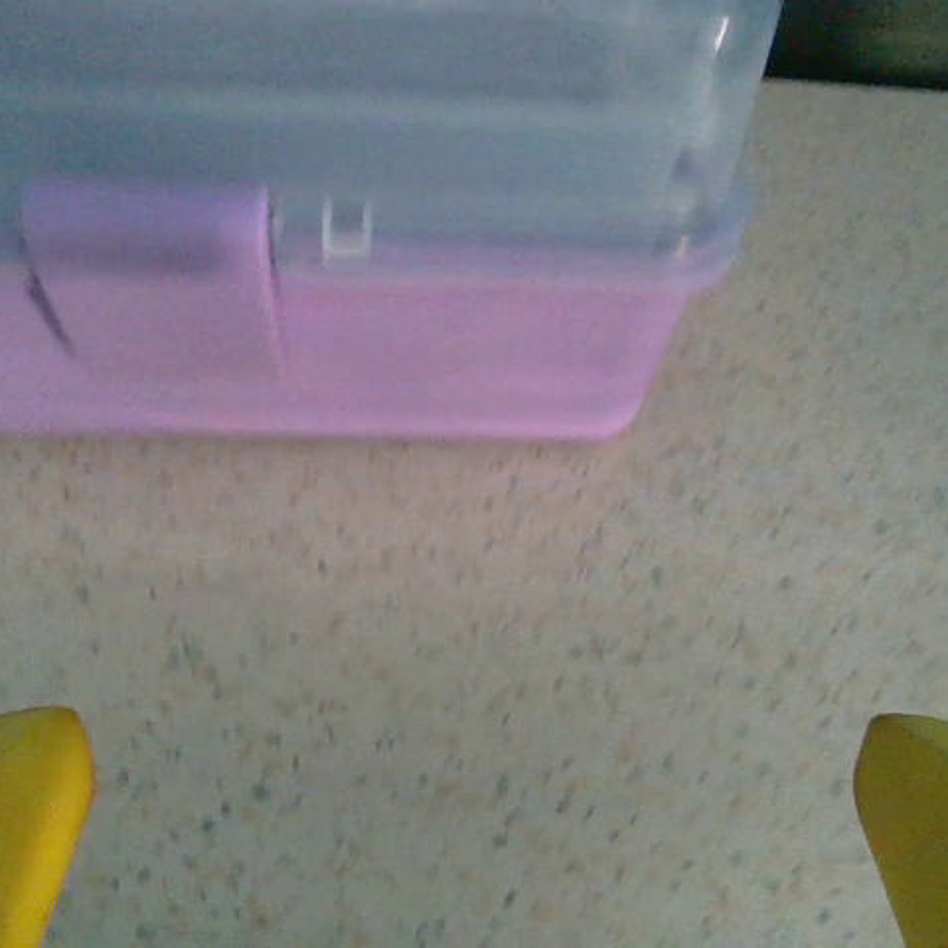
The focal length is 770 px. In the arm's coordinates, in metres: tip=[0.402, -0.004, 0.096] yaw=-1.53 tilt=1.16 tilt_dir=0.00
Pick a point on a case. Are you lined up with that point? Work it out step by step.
Case: at (435, 218)
Going straight down, the gripper lands at: (432, 895)
Error right in the picture: about -0.007 m
Error up in the picture: about 0.114 m
Picture right, in the arm's axes = (cos(yaw), sin(yaw)) = (cos(-1.53), sin(-1.53)) = (0.041, -0.999)
Picture up, in the arm's axes = (-sin(yaw), cos(yaw)) = (0.999, 0.041)
Move = error right * picture right + error up * picture up = -0.007 * (0.041, -0.999) + 0.114 * (0.999, 0.041) = (0.114, 0.012) m
Target = tip + move = (0.402, -0.004) + (0.114, 0.012) = (0.516, 0.008) m
Length of the move = sqrt(0.114^2 + 0.012^2) = 0.115 m
Lined up (within 0.02 m)? 0.115 >= 0.02, so no
